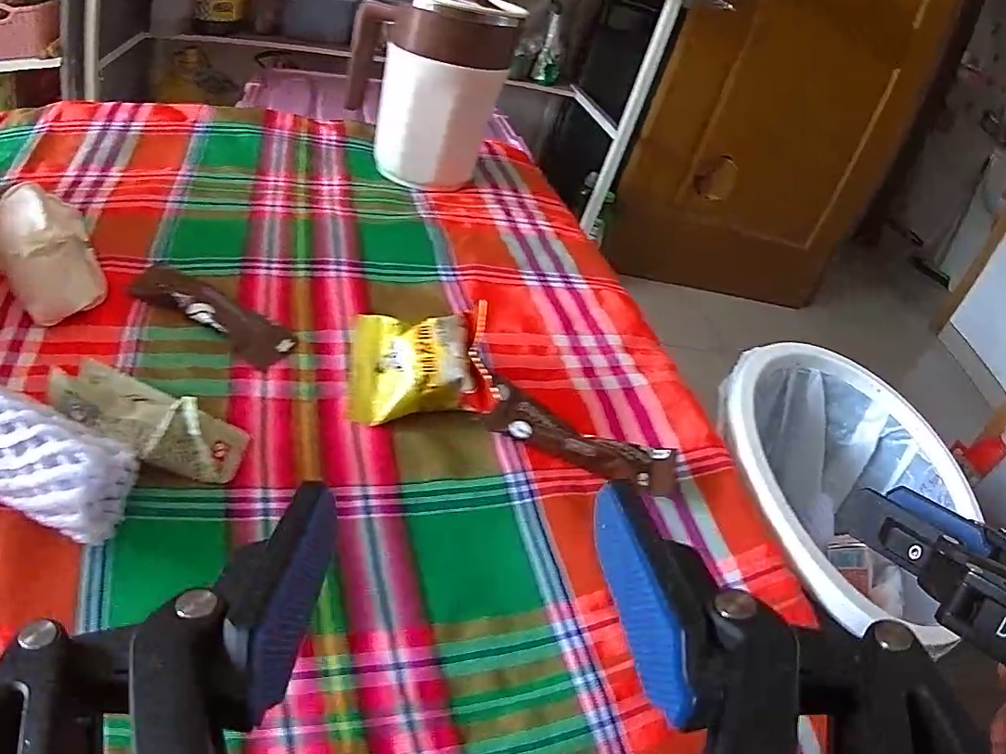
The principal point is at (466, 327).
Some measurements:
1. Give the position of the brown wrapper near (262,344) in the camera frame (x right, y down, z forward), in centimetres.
(-8.7, 0.0, 23.8)
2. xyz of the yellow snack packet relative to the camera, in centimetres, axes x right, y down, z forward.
(-2.3, 0.8, 22.9)
